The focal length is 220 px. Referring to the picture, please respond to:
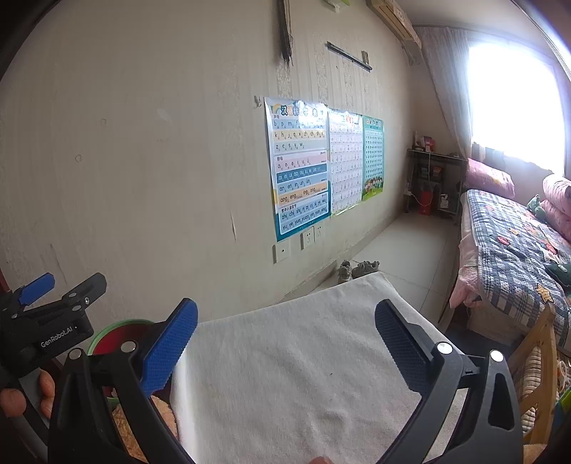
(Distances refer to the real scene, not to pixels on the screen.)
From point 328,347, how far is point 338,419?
155 millimetres

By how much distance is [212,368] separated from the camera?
1.150 feet

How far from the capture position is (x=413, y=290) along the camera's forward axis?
1.12 metres

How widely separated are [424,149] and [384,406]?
266.9 centimetres

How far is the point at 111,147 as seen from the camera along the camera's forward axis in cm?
38.7

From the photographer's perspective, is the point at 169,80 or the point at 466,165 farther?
the point at 466,165

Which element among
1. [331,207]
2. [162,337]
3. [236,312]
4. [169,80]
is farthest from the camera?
[331,207]

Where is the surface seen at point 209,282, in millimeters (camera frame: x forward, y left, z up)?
(737, 272, -150)

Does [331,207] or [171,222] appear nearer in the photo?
[171,222]

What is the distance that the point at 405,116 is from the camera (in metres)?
1.75

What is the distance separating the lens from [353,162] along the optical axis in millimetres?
1204

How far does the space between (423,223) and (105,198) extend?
2.45 metres

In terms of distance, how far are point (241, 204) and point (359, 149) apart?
896 millimetres

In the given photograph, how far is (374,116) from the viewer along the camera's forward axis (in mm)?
1270

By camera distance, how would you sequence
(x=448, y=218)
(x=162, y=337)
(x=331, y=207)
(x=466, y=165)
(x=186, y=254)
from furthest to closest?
(x=448, y=218), (x=466, y=165), (x=331, y=207), (x=186, y=254), (x=162, y=337)

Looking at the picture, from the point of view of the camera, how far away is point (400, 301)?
0.47 metres

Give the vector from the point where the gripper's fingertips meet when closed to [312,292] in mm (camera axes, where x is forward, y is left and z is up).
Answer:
(1093, -149, -257)

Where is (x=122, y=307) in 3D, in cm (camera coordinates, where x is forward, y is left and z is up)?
(51.3, 50.0, -20.6)

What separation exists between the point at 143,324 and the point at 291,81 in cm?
97.1

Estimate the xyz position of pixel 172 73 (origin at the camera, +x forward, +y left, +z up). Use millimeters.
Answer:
(421, 321, 474)

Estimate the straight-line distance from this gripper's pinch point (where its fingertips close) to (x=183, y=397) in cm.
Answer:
31.7

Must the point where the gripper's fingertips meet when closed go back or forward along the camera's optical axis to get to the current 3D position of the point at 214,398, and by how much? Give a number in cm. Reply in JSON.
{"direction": "forward", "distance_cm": 16.1}

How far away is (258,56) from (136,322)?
920 mm

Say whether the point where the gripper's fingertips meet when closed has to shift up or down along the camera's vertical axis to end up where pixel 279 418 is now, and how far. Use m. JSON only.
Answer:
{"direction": "down", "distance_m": 0.243}

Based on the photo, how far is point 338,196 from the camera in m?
1.18

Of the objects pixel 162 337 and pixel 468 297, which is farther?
pixel 468 297

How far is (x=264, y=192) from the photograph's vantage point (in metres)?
0.80
